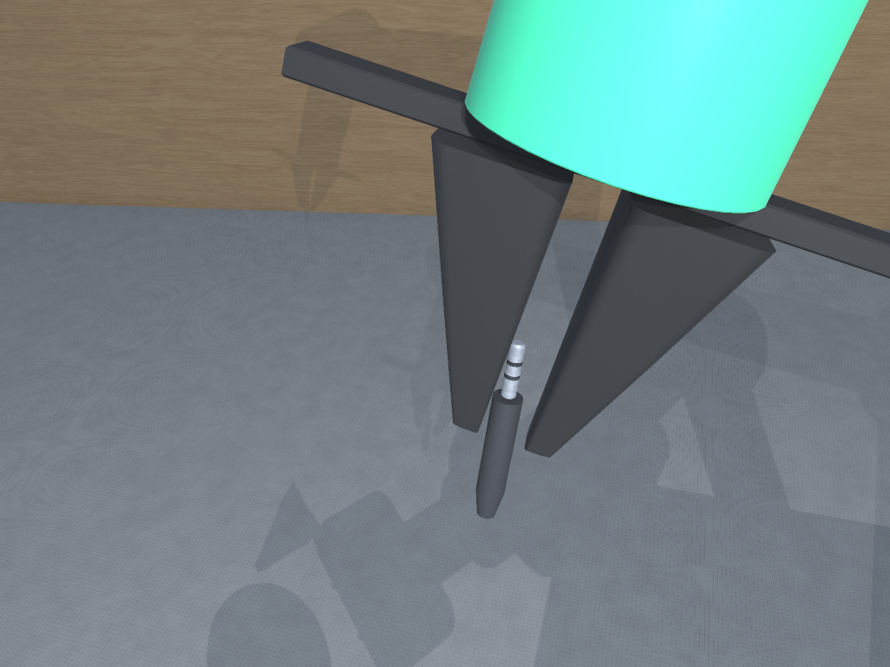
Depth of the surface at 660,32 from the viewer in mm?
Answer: About 113 mm
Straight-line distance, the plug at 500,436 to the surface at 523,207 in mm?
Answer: About 58 mm
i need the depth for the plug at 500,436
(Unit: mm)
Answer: About 179 mm
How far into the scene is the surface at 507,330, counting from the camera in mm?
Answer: About 160 mm
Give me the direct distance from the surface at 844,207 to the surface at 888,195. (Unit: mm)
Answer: About 147 mm
